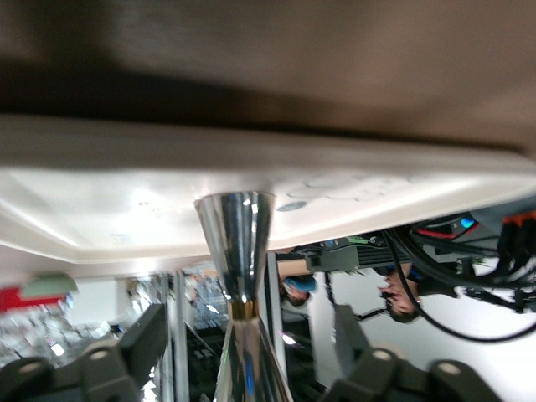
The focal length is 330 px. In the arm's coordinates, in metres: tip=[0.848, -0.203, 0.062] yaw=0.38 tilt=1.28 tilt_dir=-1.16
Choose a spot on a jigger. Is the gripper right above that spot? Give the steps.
Jigger: pixel (239, 251)
Where the gripper would land: (239, 206)
Gap right in the picture ≈ 0.000 m
Gap up in the picture ≈ 0.028 m (measured parallel to the ground, though from here the point appears below the landing spot)
Picture right, in the arm's axes = (cos(yaw), sin(yaw)) = (cos(0.38), sin(0.38)) = (0.929, 0.371)
Picture up, in the arm's axes = (-sin(yaw), cos(yaw)) = (-0.371, 0.929)
Move = gap right × picture right + gap up × picture up = 0.000 × (0.929, 0.371) + 0.028 × (-0.371, 0.929) = (-0.010, 0.026) m
New position = tip + move = (0.848, -0.203) + (-0.010, 0.026) = (0.838, -0.177) m
Distance to move = √((-0.010)² + 0.026²) = 0.028 m
Lined up (within 0.02 m)? 0.028 ≥ 0.02, so no
